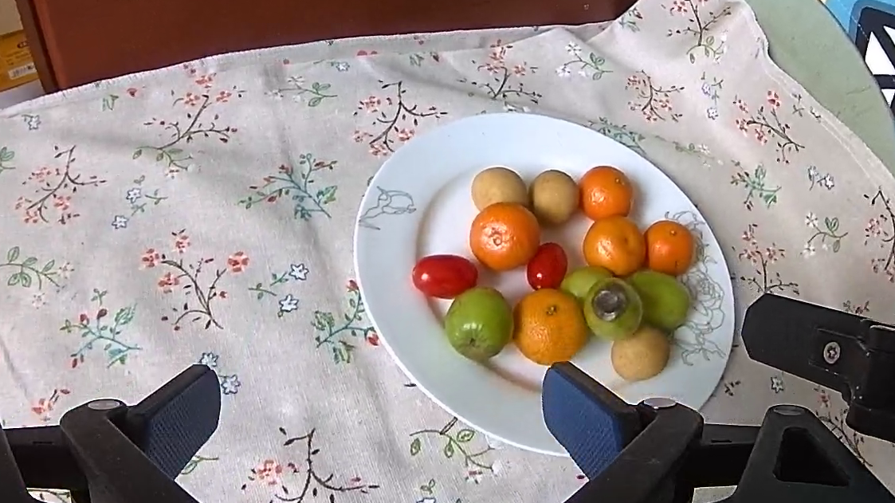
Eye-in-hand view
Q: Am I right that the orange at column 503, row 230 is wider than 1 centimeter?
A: yes
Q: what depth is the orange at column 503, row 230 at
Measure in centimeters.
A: It's roughly 27.5 centimeters from the lens.
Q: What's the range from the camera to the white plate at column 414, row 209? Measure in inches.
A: The depth is 11.9 inches.
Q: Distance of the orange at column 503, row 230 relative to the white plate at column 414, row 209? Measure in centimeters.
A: approx 4.9 centimeters
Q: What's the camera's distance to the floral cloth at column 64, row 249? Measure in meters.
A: It's 0.281 meters away.
